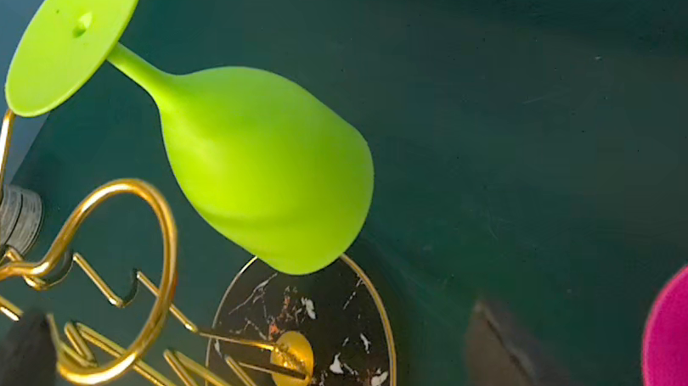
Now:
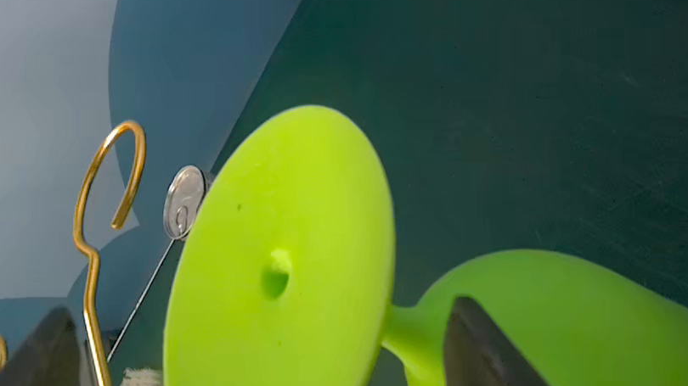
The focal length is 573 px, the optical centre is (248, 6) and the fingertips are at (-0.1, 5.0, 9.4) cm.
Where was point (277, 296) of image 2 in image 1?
[79, 36]
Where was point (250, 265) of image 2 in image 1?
[66, 28]
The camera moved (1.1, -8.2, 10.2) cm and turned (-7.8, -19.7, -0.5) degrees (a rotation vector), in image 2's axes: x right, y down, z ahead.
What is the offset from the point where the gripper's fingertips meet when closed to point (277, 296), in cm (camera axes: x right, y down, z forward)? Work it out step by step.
Same point in image 1: (79, 36)
Lens distortion: small
Without the rotation = (79, 36) rotated by (7.8, 19.7, 0.5) degrees = (281, -43)
Parallax in y = -43 - 296 = -339 px
Pixels from centre = -43 - 6 = -49 px
Depth = (focal length · move down - pixels from centre · move ahead) / parallax = (573 · (-8.2) - (-49) · 10.2) / (-339) = (-4698.6 - (-499.8)) / (-339) = -4198.8 / (-339) = 12.4 cm
Right of the camera ≈ 0.6 cm
Down from the camera ≈ 5.9 cm
From the fingertips = (right, down, depth) - fingertips = (0.6, 5.9, 12.4) - (-0.1, 5.0, 9.4) = (0.7, 0.9, 3.0) cm
If I closed now, would that point be between the fingertips? no
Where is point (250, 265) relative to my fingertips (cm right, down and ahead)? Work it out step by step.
Same point in image 1: (66, 28)
Lens distortion: small
Without the rotation = (66, 28) rotated by (7.8, 19.7, 0.5) degrees = (269, -51)
Parallax in y = -51 - 265 = -316 px
Pixels from centre = -51 - 6 = -57 px
Depth = (focal length · move down - pixels from centre · move ahead) / parallax = (573 · (-8.2) - (-57) · 10.2) / (-316) = (-4698.6 - (-581.4)) / (-316) = -4117.2 / (-316) = 13.0 cm
Right of the camera ≈ 0.1 cm
Down from the camera ≈ 5.5 cm
From the fingertips = (right, down, depth) - fingertips = (0.1, 5.5, 13.0) - (-0.1, 5.0, 9.4) = (0.2, 0.5, 3.6) cm
If I closed now, would that point be between the fingertips? no
